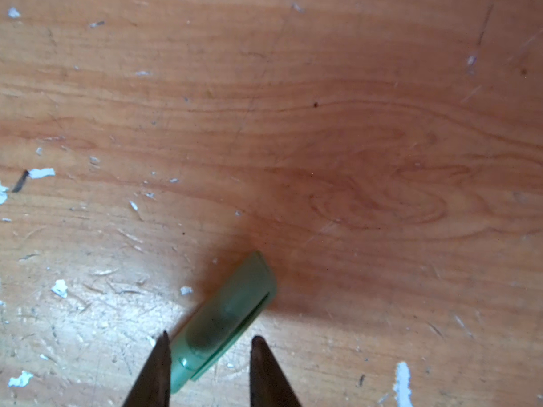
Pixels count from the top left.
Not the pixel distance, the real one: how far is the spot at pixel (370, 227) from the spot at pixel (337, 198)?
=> Roughly 1.5 centimeters.
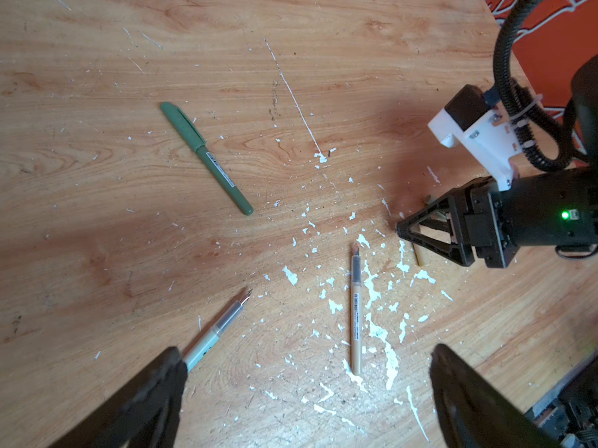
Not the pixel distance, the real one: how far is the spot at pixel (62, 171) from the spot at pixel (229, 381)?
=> Roughly 22.8 centimeters.
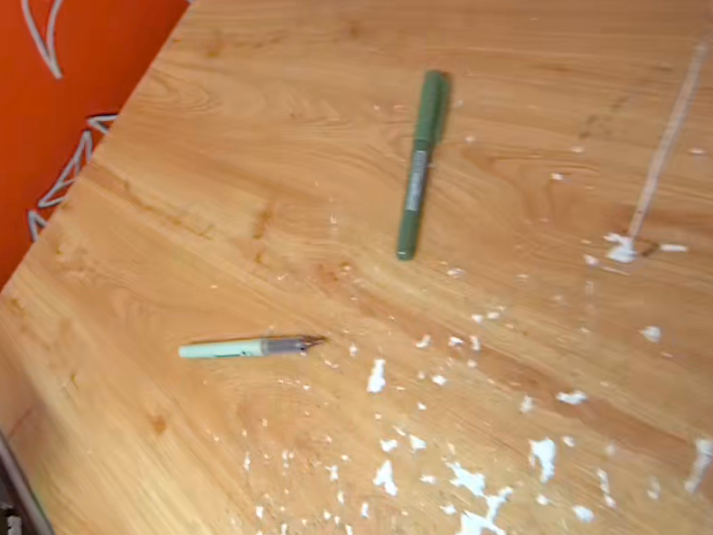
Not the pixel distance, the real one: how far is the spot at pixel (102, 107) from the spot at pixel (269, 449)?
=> Roughly 52.1 centimeters.
